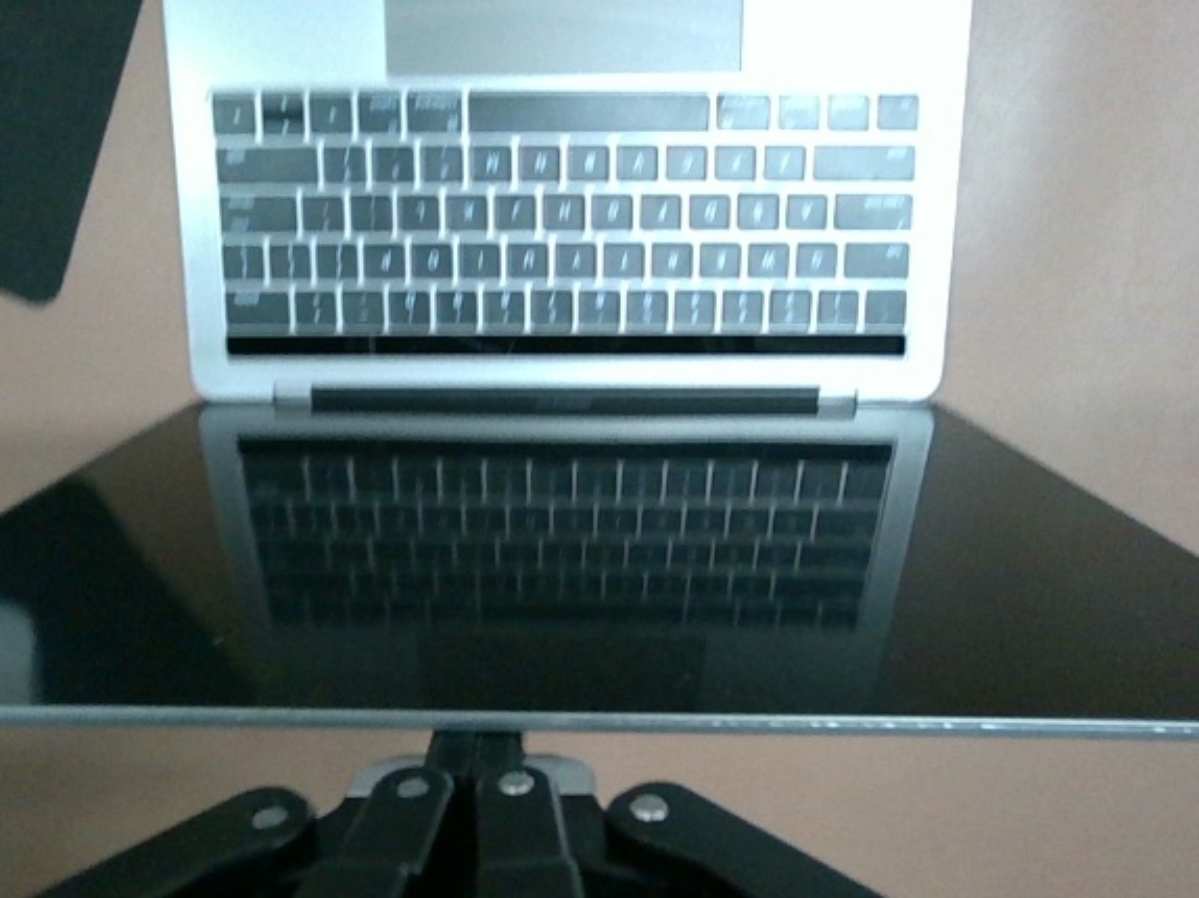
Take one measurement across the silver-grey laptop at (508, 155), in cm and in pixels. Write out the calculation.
Physical size ≈ 29.9 cm
Endpoints: (178, 155), (957, 155)
Size in the image = 957 - 178 = 779 px
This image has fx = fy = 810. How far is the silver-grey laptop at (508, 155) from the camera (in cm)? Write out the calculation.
Distance from the camera = focal length * physical size / size in the image = 810 * 29.9 / 779 = 31.1 cm
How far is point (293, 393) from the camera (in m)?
0.33
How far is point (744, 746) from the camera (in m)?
0.35
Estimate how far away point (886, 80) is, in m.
0.30
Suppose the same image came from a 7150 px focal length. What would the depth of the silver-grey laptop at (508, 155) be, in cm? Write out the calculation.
Distance from the camera = focal length * physical size / size in the image = 7150 * 29.9 / 779 = 274.4 cm
